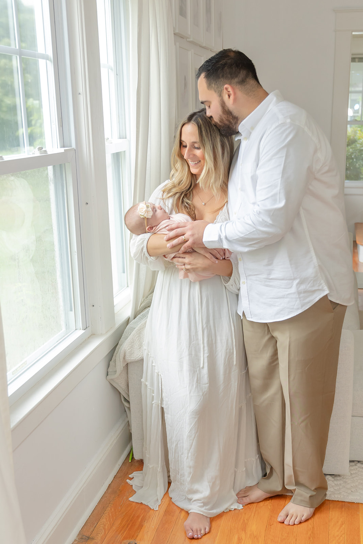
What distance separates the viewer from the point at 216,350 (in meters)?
1.97

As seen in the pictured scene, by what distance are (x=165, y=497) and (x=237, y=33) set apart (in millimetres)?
3994

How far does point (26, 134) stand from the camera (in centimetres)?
159

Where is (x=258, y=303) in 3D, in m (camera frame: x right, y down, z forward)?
(0.30, 0.12, 1.85)

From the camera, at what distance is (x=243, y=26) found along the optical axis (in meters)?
4.41

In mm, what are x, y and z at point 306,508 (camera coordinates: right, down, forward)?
(514, 975, 1971)

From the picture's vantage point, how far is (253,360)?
2.00 meters

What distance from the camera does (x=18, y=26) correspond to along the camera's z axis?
4.99ft

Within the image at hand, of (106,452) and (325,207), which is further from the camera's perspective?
(106,452)

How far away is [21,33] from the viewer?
155 cm

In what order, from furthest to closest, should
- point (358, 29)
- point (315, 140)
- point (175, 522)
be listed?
point (358, 29), point (175, 522), point (315, 140)

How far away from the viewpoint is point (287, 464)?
2006 mm

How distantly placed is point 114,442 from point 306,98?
3.67 meters

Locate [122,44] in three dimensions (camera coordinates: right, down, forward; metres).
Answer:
(-0.29, -1.13, 2.37)

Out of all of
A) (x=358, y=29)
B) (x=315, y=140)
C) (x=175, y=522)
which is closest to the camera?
(x=315, y=140)

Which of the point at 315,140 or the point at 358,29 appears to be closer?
the point at 315,140

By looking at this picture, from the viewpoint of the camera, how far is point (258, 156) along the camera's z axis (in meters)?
1.72

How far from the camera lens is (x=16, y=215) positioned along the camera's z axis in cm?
156

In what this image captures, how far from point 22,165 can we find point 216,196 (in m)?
0.82

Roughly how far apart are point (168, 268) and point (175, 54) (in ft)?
4.12

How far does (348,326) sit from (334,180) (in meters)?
1.04

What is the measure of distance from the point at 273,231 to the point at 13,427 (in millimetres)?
1052

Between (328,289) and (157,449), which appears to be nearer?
(328,289)
